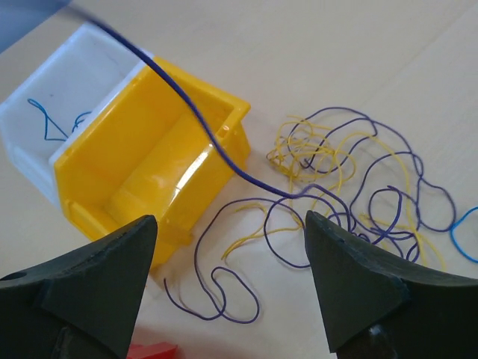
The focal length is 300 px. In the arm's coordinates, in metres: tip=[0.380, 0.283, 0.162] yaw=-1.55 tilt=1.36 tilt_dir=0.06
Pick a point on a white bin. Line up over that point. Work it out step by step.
White bin: at (26, 153)
Spot straight below the gripper: (264, 270)
Offset right in the image ≈ -0.244 m
Offset up in the image ≈ 0.123 m
Image right, in the arm's axes = (cos(yaw), sin(yaw)) = (cos(-1.55), sin(-1.55)) = (0.021, -1.000)
Image up, in the arm's axes = (-sin(yaw), cos(yaw)) = (1.000, 0.021)
Move = offset right × image right + offset up × image up = -0.244 × (0.021, -1.000) + 0.123 × (1.000, 0.021) = (0.118, 0.247) m
Goal = tip + move = (0.380, 0.283) + (0.118, 0.247) = (0.498, 0.530) m
Length of the move = √(0.118² + 0.247²) = 0.274 m
Lined up before the move (within 0.02 m)? 0.274 ≥ 0.02, so no
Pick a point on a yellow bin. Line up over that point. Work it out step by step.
Yellow bin: at (134, 164)
Spot straight below the gripper: (264, 270)
Offset right in the image ≈ -0.137 m
Offset up in the image ≈ 0.117 m
Image right, in the arm's axes = (cos(yaw), sin(yaw)) = (cos(-1.55), sin(-1.55)) = (0.021, -1.000)
Image up, in the arm's axes = (-sin(yaw), cos(yaw)) = (1.000, 0.021)
Move = offset right × image right + offset up × image up = -0.137 × (0.021, -1.000) + 0.117 × (1.000, 0.021) = (0.114, 0.139) m
Goal = tip + move = (0.380, 0.283) + (0.114, 0.139) = (0.494, 0.422) m
Length of the move = √(0.114² + 0.139²) = 0.180 m
Lined up before the move (within 0.02 m)? 0.180 ≥ 0.02, so no
